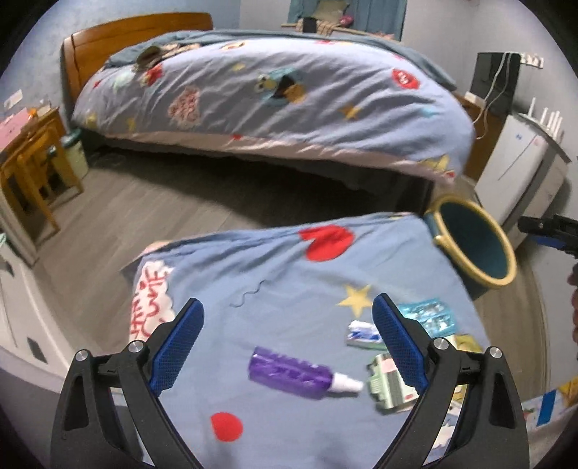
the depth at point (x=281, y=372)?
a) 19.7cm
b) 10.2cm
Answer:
a) 19.7cm
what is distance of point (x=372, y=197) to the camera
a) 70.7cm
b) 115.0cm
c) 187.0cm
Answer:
a) 70.7cm
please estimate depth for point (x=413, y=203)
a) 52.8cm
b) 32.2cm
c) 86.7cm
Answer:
a) 52.8cm
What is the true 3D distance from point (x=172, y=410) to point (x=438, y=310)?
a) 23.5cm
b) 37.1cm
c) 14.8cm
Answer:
b) 37.1cm
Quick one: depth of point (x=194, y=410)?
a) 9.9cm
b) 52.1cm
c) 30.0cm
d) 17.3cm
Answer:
d) 17.3cm
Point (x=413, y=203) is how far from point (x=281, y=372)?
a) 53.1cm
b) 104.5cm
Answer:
a) 53.1cm
